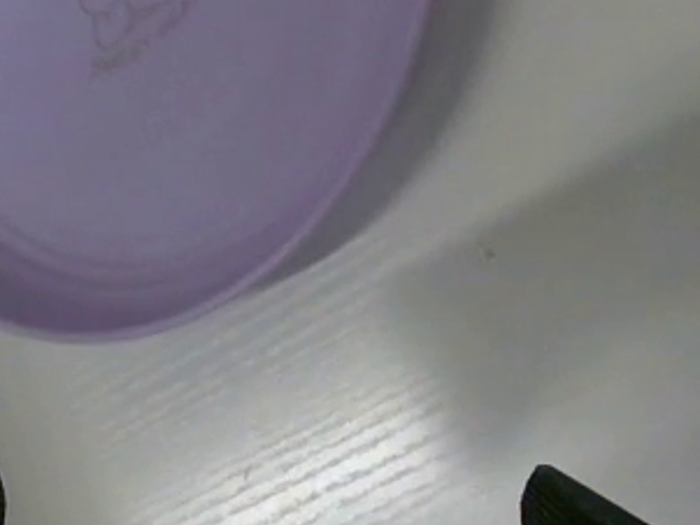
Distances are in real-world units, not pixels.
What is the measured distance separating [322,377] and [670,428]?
0.087m

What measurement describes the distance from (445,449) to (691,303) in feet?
0.223

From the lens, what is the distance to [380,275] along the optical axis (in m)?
0.236

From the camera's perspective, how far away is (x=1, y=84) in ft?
0.902

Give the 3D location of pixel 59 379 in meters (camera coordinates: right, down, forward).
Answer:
(-0.089, 0.036, 0.273)

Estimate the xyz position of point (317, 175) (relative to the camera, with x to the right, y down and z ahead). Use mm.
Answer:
(-9, -22, 237)

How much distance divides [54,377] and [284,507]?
0.084 meters

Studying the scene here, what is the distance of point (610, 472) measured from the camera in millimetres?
216

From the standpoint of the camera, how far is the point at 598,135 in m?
0.216

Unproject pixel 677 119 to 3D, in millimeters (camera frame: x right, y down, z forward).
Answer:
(72, -31, 210)

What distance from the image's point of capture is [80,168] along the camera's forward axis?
265mm

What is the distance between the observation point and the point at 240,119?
24.6 centimetres

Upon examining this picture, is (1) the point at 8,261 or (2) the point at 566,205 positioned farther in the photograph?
(1) the point at 8,261

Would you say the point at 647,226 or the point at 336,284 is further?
the point at 336,284

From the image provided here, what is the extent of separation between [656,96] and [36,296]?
17.6 cm

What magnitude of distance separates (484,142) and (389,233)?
3.2 centimetres

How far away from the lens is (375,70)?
0.756 feet

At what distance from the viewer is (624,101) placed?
0.214 m

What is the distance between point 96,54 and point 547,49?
0.411 feet

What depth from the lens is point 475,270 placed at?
22.7 cm

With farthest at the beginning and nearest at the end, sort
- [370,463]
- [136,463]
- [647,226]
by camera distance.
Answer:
[136,463]
[370,463]
[647,226]

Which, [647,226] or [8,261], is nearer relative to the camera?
[647,226]

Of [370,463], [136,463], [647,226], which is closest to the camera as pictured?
[647,226]
